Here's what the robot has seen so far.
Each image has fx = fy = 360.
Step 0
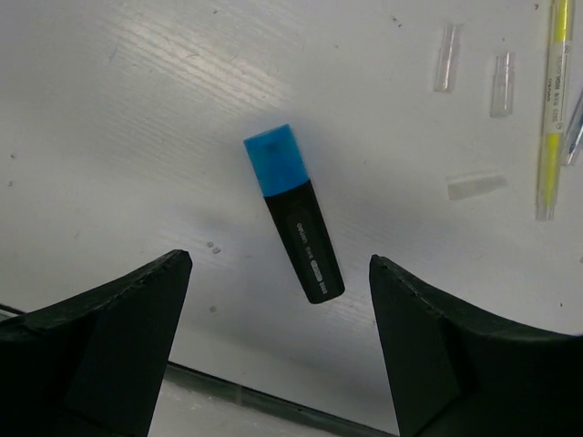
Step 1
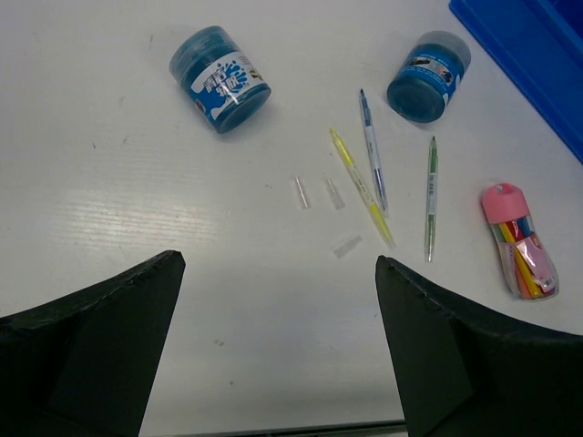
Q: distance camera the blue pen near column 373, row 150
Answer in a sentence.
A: Looking through the camera, the blue pen near column 373, row 150 is about 39.0cm away.
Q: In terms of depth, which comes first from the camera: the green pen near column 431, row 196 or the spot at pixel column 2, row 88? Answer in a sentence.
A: Comparing the green pen near column 431, row 196 and the spot at pixel column 2, row 88, the smaller distance from the camera belongs to the spot at pixel column 2, row 88.
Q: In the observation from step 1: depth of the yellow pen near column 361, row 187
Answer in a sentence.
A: From the lens, the yellow pen near column 361, row 187 is about 38.4cm away.
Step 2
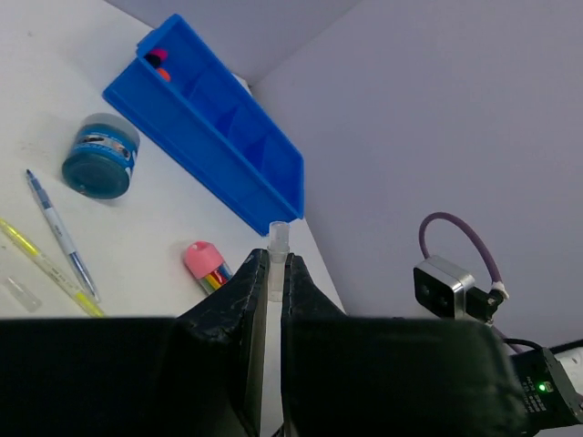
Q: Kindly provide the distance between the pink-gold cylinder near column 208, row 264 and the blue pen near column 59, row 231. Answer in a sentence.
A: The pink-gold cylinder near column 208, row 264 and the blue pen near column 59, row 231 sit about 16.4cm from each other.
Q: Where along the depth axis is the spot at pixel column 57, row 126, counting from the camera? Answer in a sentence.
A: The image puts the spot at pixel column 57, row 126 at a depth of 39.2cm.
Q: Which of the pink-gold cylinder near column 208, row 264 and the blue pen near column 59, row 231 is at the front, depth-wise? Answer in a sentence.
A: Between the pink-gold cylinder near column 208, row 264 and the blue pen near column 59, row 231, the one more in the foreground is the blue pen.
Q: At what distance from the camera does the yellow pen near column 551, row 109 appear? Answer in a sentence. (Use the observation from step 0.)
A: Seen from the camera, the yellow pen near column 551, row 109 lies at a depth of 20.4cm.
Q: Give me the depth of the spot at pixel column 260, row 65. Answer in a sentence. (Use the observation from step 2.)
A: Looking through the camera, the spot at pixel column 260, row 65 is about 88.1cm away.
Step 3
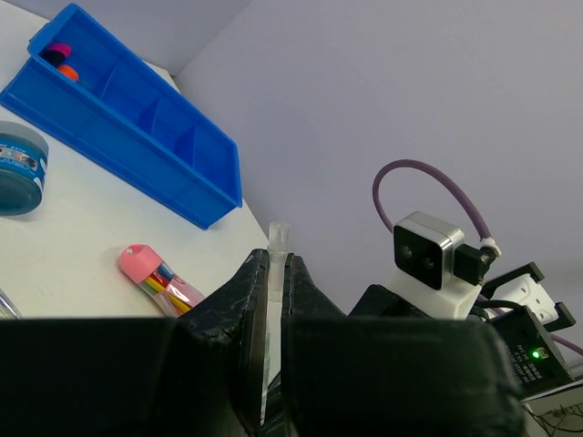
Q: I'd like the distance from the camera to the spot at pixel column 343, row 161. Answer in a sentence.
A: The spot at pixel column 343, row 161 appears at a camera distance of 77.5cm.
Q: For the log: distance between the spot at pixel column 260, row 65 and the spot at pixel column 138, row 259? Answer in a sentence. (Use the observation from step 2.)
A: Going straight from the spot at pixel column 260, row 65 to the spot at pixel column 138, row 259 covers 64.7cm.
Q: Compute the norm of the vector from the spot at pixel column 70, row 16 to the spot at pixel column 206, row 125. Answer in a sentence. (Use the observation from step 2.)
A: The actual distance between the spot at pixel column 70, row 16 and the spot at pixel column 206, row 125 is close to 23.9cm.
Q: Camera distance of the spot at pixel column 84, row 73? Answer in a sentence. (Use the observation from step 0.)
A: The spot at pixel column 84, row 73 has a depth from the camera of 18.2cm.
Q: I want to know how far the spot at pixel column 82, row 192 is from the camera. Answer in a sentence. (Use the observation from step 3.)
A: The distance between the camera and the spot at pixel column 82, row 192 comes out to 45.4cm.
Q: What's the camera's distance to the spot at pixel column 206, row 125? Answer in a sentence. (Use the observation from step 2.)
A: The spot at pixel column 206, row 125 sits 48.7cm from the camera.
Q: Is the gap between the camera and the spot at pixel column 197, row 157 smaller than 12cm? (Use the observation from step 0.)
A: no
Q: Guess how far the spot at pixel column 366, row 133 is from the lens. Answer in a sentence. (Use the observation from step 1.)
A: The spot at pixel column 366, row 133 has a depth from the camera of 39.2cm.
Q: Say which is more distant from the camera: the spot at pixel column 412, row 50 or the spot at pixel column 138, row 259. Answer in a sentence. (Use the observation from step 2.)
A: Of the pair the spot at pixel column 412, row 50 and the spot at pixel column 138, row 259, the one farther out is the spot at pixel column 412, row 50.
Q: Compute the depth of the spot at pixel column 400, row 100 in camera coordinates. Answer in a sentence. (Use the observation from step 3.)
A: The camera depth at the spot at pixel column 400, row 100 is 72.0cm.
